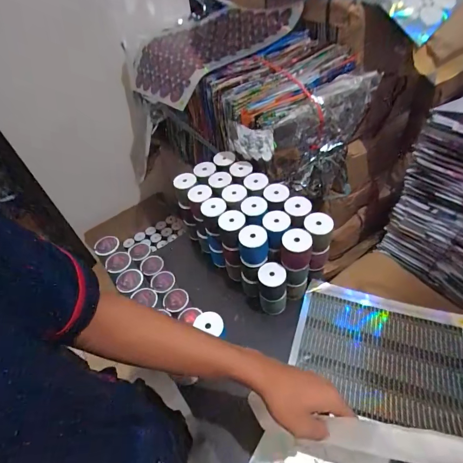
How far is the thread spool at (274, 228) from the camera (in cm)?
62.4
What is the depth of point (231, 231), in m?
0.621
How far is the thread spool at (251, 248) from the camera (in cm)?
62.0
